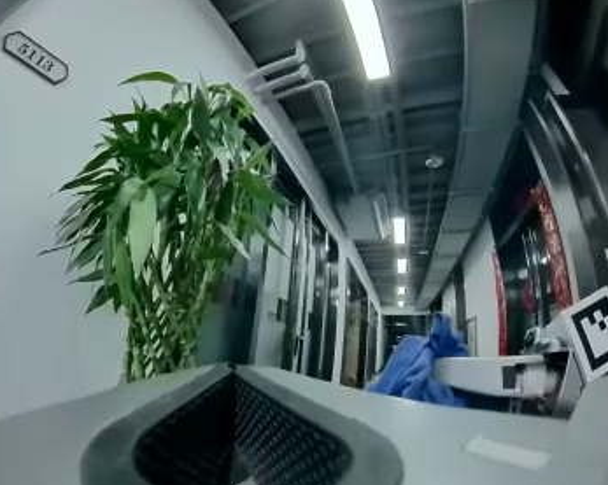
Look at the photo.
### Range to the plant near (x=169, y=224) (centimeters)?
about 56.2 cm

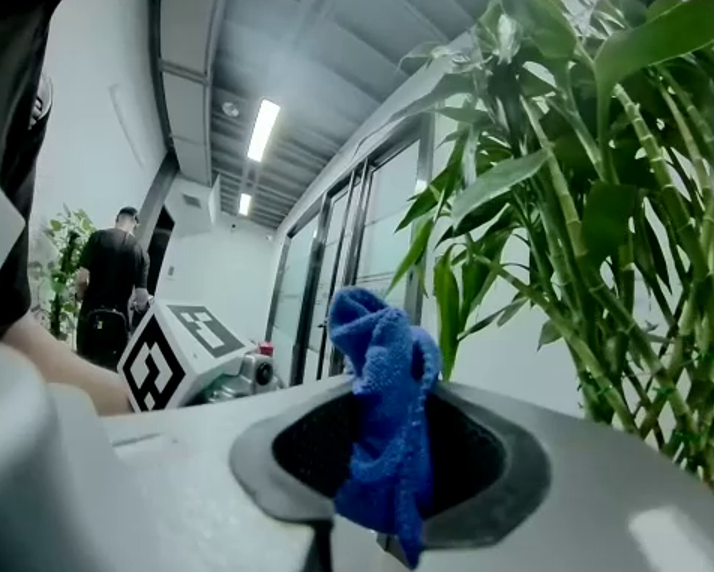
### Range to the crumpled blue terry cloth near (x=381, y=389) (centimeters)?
about 8.4 cm

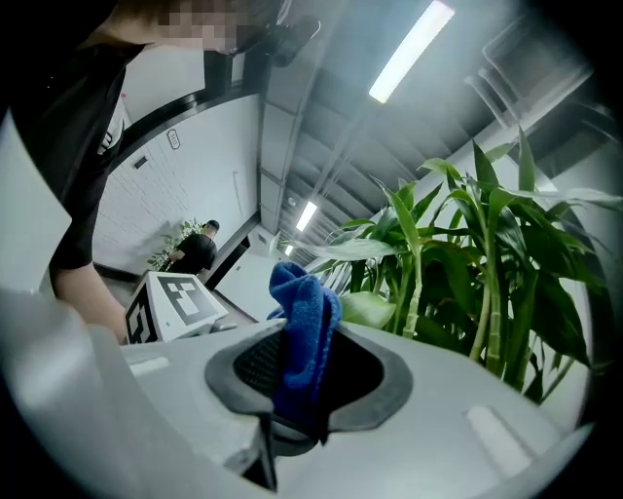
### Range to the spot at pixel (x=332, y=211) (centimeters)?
about 303.9 cm

